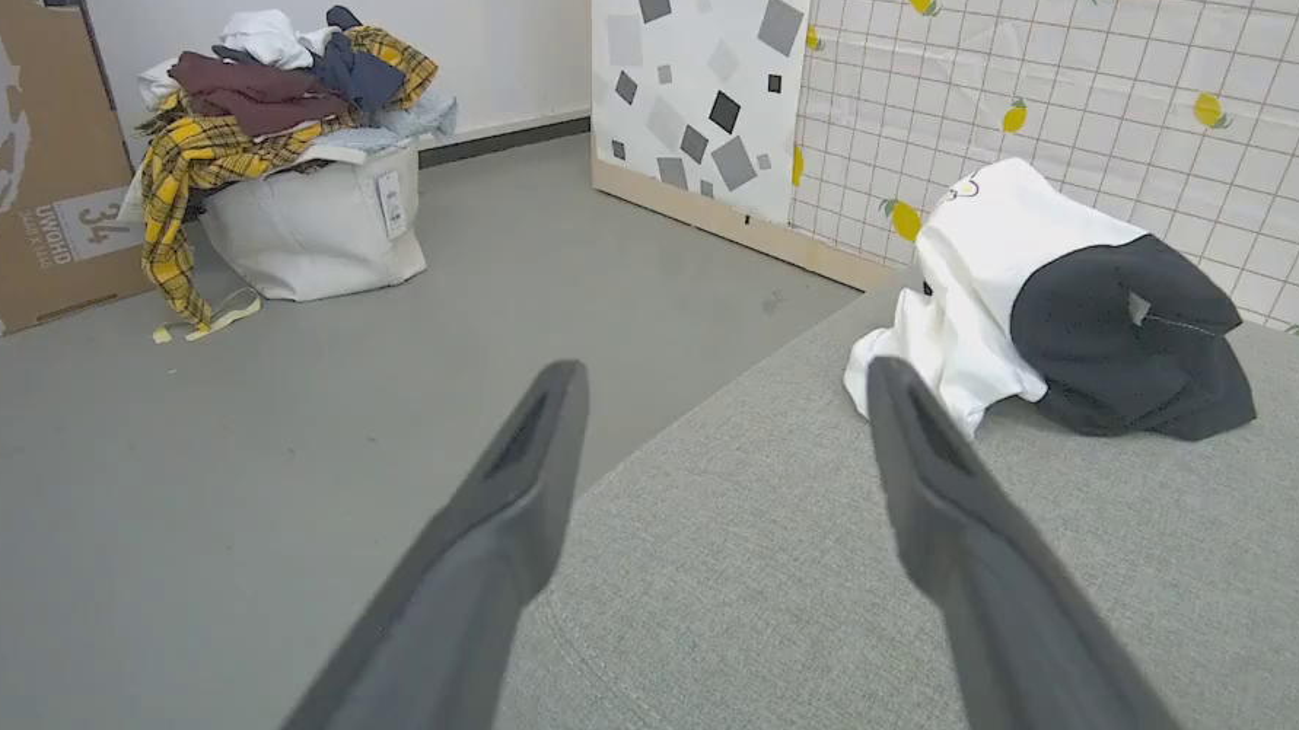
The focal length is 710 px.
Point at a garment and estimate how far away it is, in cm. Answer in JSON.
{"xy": [1028, 325], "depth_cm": 35.1}
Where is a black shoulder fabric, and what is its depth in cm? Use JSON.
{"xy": [1139, 376], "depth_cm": 35.3}
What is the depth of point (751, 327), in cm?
117.6
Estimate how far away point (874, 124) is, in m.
1.160
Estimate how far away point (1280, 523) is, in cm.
31.2
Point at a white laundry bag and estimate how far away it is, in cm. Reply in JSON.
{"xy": [309, 230], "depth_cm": 114.0}
